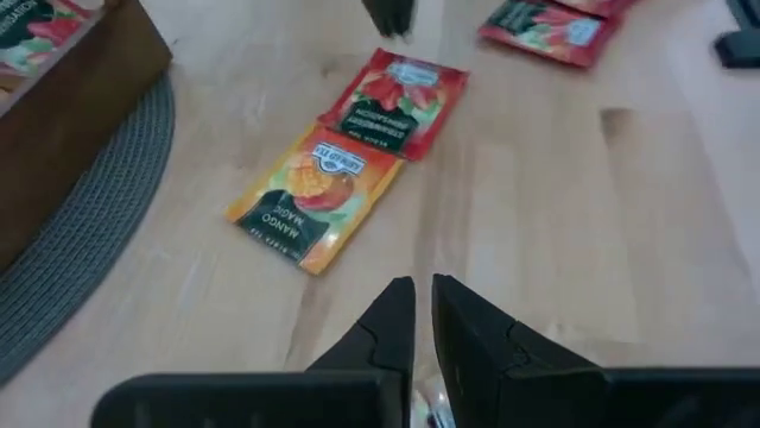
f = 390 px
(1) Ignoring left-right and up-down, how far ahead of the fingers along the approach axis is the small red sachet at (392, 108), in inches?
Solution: Roughly 5.2 inches ahead of the tips.
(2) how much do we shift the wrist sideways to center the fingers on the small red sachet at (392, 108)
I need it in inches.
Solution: About 0.2 inches to the left.
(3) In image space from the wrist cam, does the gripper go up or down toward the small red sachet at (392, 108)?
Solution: That's a move up.
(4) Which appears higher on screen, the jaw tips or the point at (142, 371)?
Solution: The jaw tips are higher in the picture.
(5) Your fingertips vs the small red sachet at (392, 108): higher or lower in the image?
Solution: The fingertips are lower in the image.
